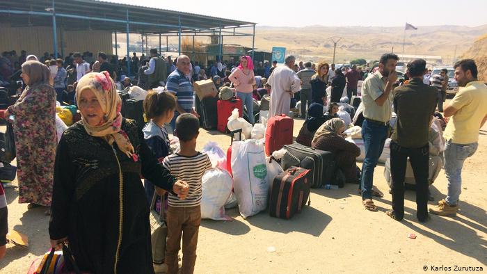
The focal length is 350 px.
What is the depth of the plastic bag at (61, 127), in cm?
413.3
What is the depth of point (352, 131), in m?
6.465
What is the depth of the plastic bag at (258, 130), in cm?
683.6
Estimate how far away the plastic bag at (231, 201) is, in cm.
432.4
